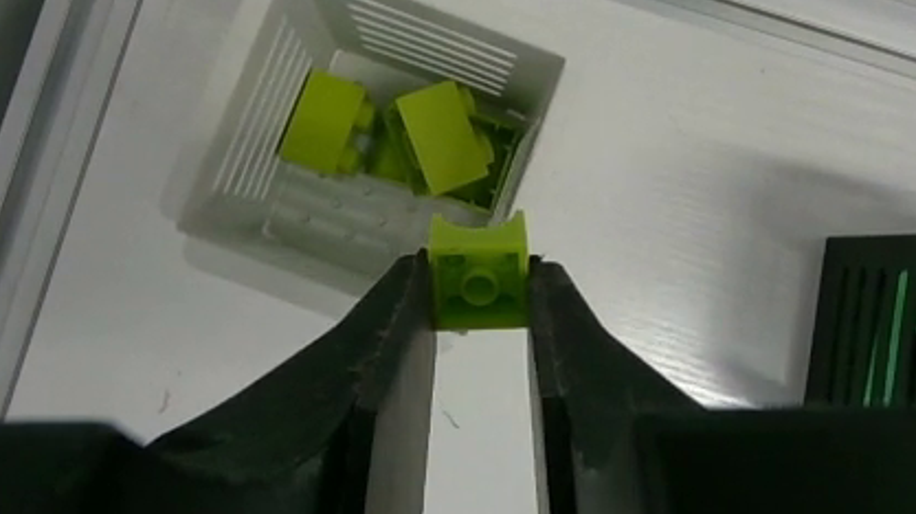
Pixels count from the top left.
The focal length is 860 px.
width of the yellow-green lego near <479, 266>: 0.016 m
